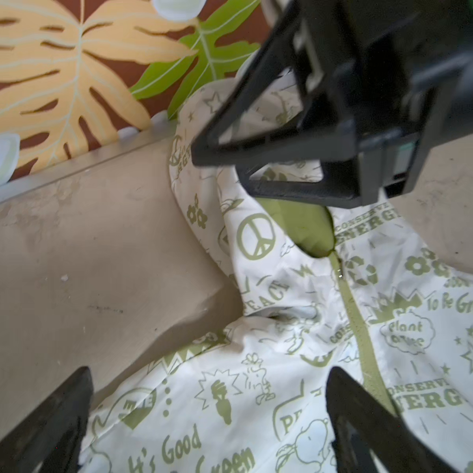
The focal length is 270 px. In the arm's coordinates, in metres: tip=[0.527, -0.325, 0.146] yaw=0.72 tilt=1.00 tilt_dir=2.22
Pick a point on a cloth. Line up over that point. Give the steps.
Cloth: at (354, 299)
Where the gripper would land: (193, 390)
Offset right in the picture ≈ 0.141 m
Offset up in the picture ≈ 0.065 m
Picture right, in the arm's axes = (cos(yaw), sin(yaw)) = (cos(0.72), sin(0.72)) = (0.752, 0.659)
Picture up, in the arm's axes = (-sin(yaw), cos(yaw)) = (-0.659, 0.752)
Move = offset right · picture right + offset up · picture up = 0.141 · (0.752, 0.659) + 0.065 · (-0.659, 0.752) = (0.063, 0.142) m
Goal = tip + move = (0.527, -0.325) + (0.063, 0.142) = (0.590, -0.183) m
Distance to move = √(0.063² + 0.142²) = 0.155 m
Already lined up (within 0.02 m)? 0.155 ≥ 0.02, so no
